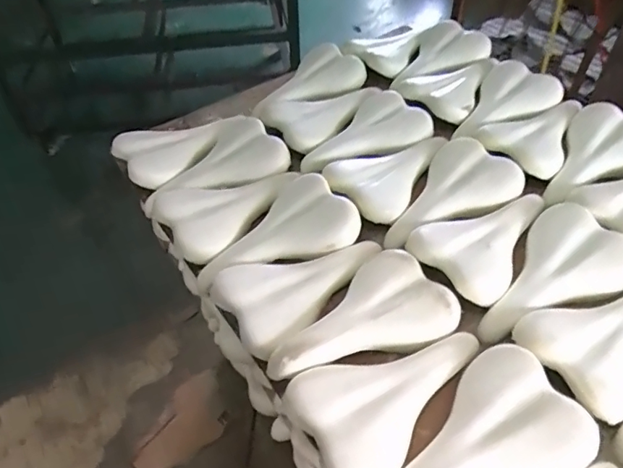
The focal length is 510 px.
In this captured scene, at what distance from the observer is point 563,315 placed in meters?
0.67

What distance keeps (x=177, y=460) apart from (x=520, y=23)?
236.5cm

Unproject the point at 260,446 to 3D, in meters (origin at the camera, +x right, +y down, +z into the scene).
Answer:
(-0.125, 0.519, 1.255)

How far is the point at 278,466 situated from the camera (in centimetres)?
126.2

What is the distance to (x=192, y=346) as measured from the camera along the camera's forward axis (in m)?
1.75

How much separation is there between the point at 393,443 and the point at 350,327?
149 millimetres

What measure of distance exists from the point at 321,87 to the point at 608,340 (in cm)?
71.1

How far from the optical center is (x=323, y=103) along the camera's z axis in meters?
1.04

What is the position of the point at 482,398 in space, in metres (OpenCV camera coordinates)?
(0.201, 0.193, 0.601)

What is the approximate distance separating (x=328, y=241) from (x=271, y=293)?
123 mm

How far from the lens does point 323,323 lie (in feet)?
2.19

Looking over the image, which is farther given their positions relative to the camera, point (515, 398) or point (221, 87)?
point (221, 87)

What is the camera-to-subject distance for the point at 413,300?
2.245 ft

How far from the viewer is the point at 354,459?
0.55 metres

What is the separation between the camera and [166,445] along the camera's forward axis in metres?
1.46

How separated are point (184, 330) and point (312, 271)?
1199mm

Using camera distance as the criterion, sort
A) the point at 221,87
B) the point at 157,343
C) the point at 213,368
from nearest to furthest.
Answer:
the point at 213,368 → the point at 157,343 → the point at 221,87

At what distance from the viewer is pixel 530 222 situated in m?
0.81

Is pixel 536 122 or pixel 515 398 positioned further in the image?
pixel 536 122

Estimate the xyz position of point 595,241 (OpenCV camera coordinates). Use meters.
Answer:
(0.407, 0.011, 0.735)

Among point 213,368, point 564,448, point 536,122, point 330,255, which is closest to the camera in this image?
point 564,448

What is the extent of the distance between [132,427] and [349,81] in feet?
3.72
